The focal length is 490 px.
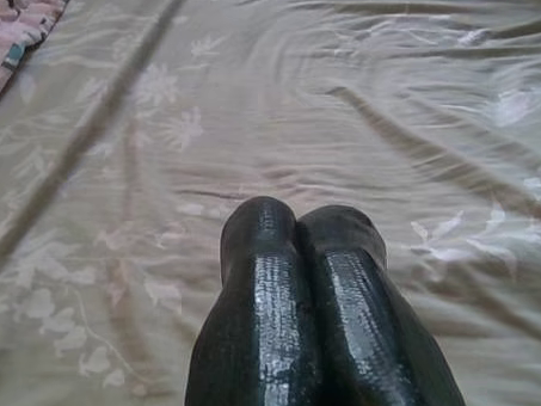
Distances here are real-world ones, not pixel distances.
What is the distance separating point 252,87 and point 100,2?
350 millimetres

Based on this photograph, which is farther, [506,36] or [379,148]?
[506,36]

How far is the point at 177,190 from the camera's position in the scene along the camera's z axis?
19.41 inches

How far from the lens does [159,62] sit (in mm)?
656

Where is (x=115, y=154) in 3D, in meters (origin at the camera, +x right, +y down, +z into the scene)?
(-0.174, -0.054, 0.535)

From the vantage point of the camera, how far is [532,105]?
563mm

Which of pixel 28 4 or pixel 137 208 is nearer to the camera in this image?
pixel 137 208

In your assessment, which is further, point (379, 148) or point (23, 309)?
point (379, 148)

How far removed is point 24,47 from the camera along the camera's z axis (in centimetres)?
65.1

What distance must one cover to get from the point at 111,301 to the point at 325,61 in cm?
41.9

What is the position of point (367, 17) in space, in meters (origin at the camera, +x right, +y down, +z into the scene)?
(0.143, -0.276, 0.713)

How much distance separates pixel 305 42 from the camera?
2.222 ft

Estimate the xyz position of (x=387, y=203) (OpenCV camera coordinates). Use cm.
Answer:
(11.3, 0.1, 46.8)

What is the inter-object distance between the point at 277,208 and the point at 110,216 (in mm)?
409

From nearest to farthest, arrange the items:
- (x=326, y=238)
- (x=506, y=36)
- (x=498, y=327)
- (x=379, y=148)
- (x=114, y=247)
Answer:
(x=326, y=238) → (x=498, y=327) → (x=114, y=247) → (x=379, y=148) → (x=506, y=36)

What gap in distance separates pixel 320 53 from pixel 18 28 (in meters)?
0.43

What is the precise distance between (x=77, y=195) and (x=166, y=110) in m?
0.16

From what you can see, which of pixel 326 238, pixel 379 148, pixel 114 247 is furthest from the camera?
pixel 379 148

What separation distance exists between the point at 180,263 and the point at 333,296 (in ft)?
1.24

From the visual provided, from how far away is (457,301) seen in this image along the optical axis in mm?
389

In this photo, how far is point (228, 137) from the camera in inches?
21.61

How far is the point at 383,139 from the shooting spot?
53.4cm

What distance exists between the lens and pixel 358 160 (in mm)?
514
